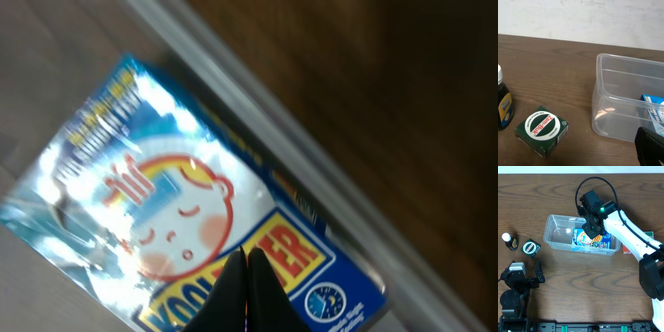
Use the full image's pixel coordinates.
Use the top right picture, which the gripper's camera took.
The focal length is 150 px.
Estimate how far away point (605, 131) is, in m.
0.24
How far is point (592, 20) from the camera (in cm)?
53.3
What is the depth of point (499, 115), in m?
0.23
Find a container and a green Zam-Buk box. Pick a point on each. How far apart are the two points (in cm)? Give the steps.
Container: at (615, 87), depth ≈ 32.6 cm
Green Zam-Buk box: at (542, 130), depth ≈ 23.2 cm
Difference across the image ≈ 15.9 cm
Depth difference = 32.6 − 23.2 = 9.4 cm
Straight-line distance = √(difference across the image² + depth difference²) = √(15.9² + 9.4²) = 18.5 cm
